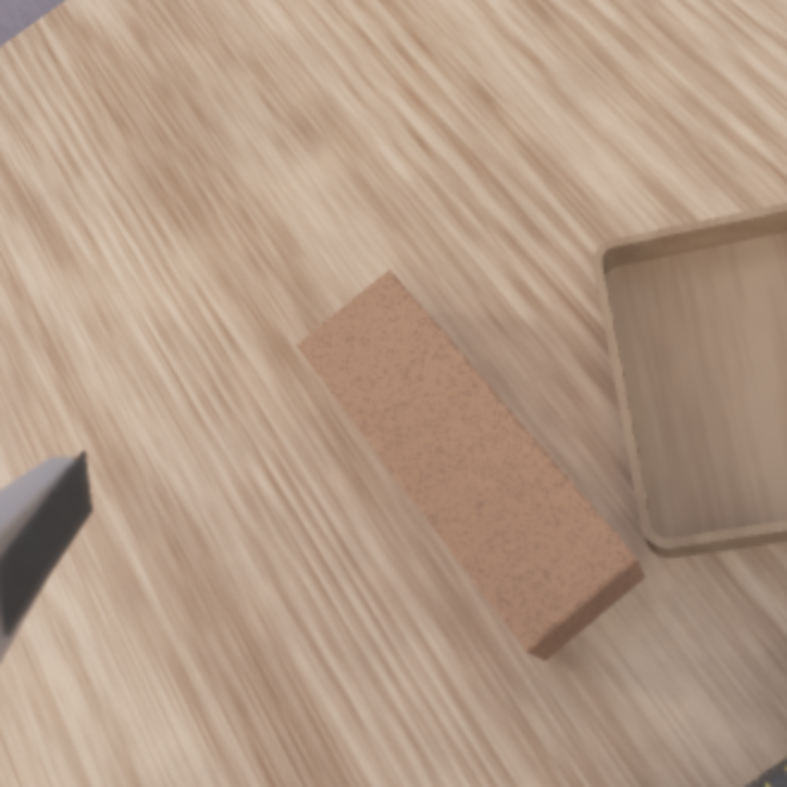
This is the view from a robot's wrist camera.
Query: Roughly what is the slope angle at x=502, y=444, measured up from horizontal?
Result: Around 0°
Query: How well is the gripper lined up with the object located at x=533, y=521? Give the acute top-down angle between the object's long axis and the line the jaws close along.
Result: Around 52°
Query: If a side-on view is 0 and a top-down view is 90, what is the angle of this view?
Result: Around 64°
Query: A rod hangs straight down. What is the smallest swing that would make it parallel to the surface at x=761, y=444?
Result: Around 90°
